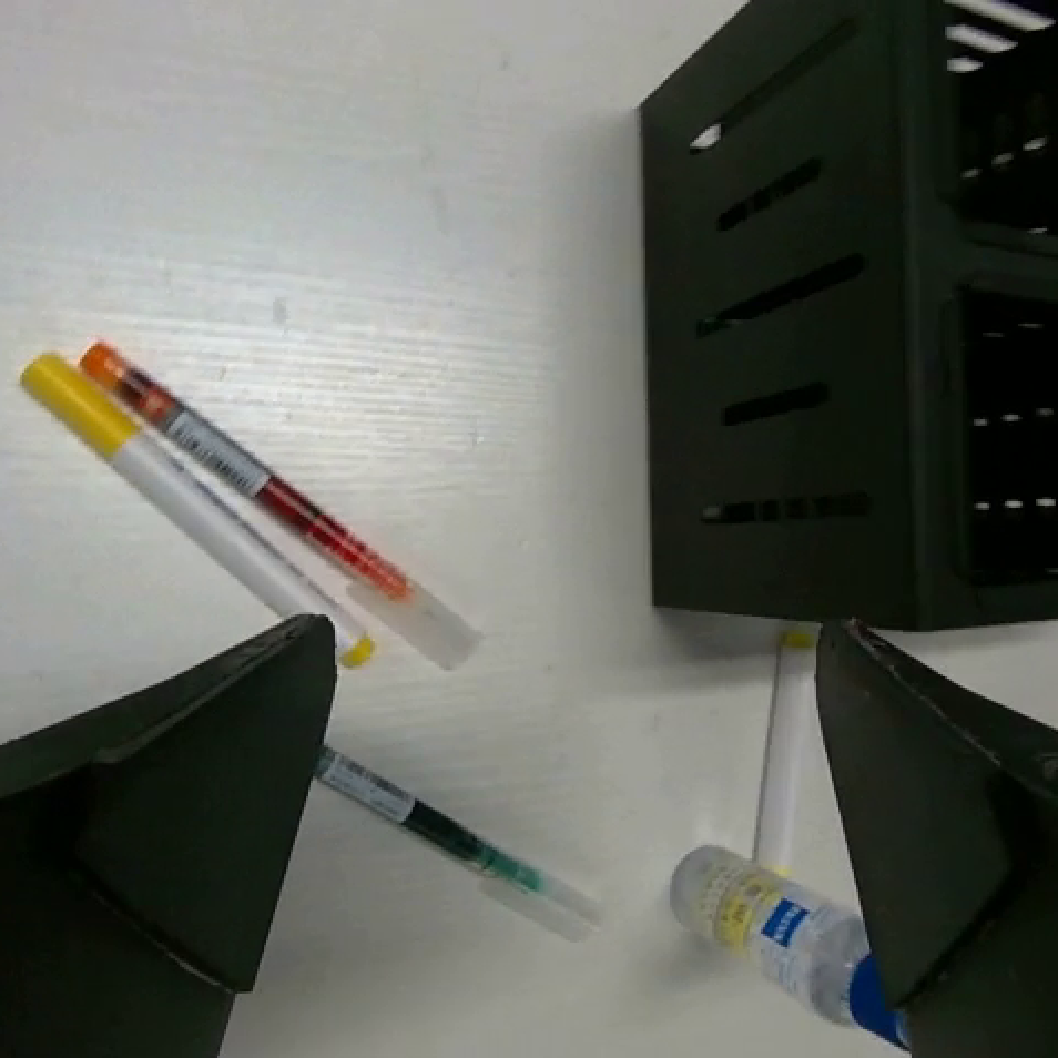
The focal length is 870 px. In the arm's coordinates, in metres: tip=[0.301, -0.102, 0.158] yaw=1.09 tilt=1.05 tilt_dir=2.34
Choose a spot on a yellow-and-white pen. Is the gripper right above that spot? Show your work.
Yellow-and-white pen: pixel (54, 382)
Going straight down, the gripper lands at: (370, 625)
Error right in the picture ≈ -0.088 m
Error up in the picture ≈ 0.067 m
Picture right, in the arm's axes = (cos(yaw), sin(yaw)) = (cos(1.09), sin(1.09)) = (0.462, 0.887)
Picture up, in the arm's axes = (-sin(yaw), cos(yaw)) = (-0.887, 0.462)
Move = error right × picture right + error up × picture up = -0.088 × (0.462, 0.887) + 0.067 × (-0.887, 0.462) = (-0.100, -0.047) m
Goal = tip + move = (0.301, -0.102) + (-0.100, -0.047) = (0.201, -0.149) m
Distance to move = √((-0.100)² + (-0.047)²) = 0.110 m
Lined up (within 0.02 m)? 0.110 ≥ 0.02, so no
